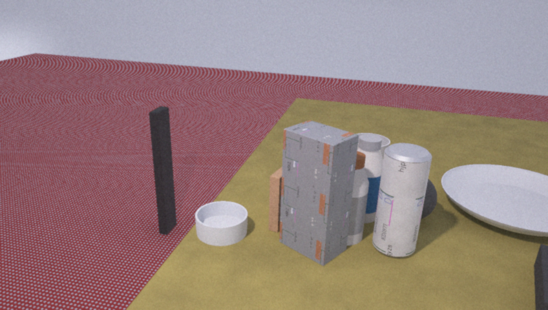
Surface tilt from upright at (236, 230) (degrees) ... 1
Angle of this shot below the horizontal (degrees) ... 23
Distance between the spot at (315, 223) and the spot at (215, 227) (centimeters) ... 12.5
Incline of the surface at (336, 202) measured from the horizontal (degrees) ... 90
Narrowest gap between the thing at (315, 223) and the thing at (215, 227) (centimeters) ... 4.5
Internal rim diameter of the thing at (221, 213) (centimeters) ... 6.3
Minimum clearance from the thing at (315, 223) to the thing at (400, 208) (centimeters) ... 3.5
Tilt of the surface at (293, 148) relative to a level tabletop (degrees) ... 90
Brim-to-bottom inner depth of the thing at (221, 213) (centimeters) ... 2.0
